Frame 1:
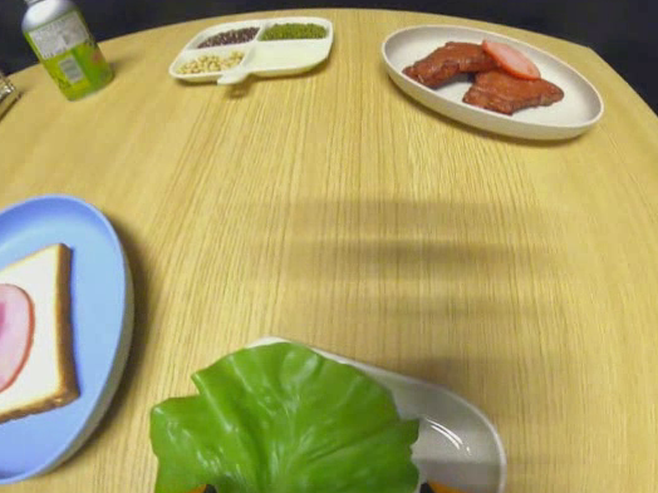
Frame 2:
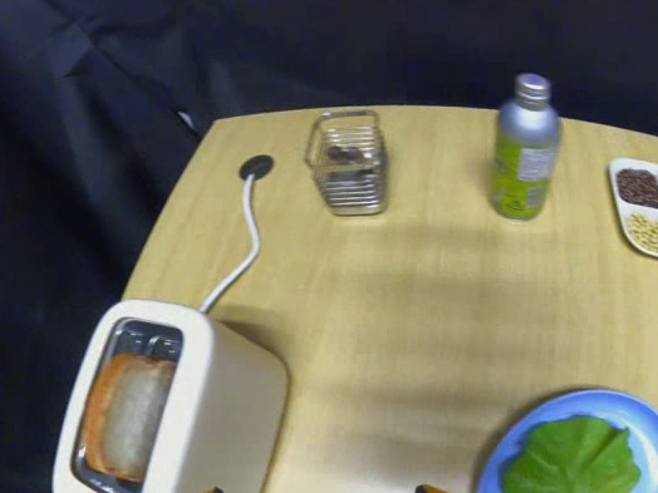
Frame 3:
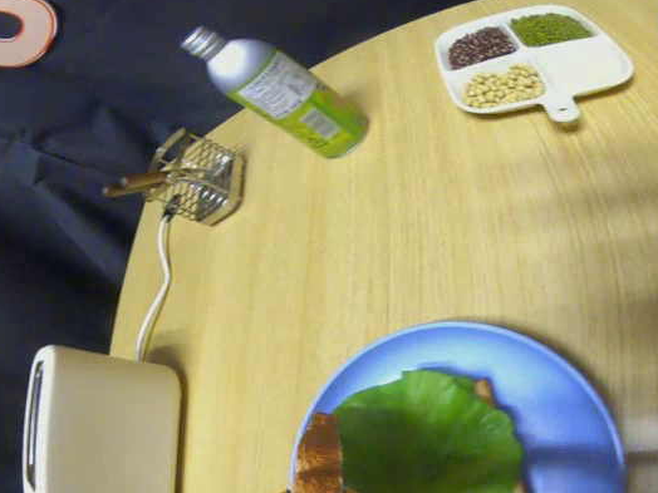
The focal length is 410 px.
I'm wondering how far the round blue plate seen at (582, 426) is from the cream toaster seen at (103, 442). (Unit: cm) Looks like 39.5 centimeters.
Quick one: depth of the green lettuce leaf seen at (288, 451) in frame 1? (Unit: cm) Around 13.3 centimeters.
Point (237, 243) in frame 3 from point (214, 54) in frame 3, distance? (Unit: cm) 25.3 centimeters
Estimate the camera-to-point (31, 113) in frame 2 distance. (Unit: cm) Somewhere near 68.5 centimeters.
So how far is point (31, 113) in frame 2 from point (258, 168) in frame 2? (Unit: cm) About 57.3 centimeters apart.
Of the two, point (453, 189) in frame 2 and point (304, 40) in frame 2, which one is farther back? Point (304, 40) in frame 2 is more distant.
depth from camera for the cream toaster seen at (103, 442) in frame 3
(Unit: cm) I'd estimate 30.8 centimeters.
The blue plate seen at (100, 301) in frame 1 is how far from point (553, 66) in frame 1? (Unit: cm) roughly 45.5 centimeters
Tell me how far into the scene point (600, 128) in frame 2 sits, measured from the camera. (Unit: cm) About 50.4 centimeters from the camera.
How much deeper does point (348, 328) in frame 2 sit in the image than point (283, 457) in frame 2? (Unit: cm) Just about 7.0 centimeters.
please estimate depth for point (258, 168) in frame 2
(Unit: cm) It's roughly 62.6 centimeters from the lens.
